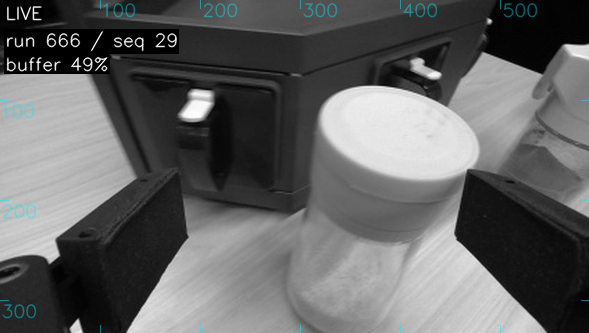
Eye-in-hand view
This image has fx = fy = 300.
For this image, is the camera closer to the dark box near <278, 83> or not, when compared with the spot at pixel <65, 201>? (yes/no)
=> yes
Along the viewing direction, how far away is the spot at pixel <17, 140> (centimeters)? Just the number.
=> 25.8
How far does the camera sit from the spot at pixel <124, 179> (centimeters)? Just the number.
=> 23.7
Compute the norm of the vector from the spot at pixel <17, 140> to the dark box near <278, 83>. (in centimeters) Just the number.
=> 25.6
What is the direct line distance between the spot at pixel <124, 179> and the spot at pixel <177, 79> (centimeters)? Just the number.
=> 12.4
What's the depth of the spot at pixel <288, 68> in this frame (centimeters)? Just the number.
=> 14.3
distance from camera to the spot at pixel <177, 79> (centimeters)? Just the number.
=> 15.4
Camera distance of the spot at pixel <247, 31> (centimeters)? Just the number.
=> 13.6
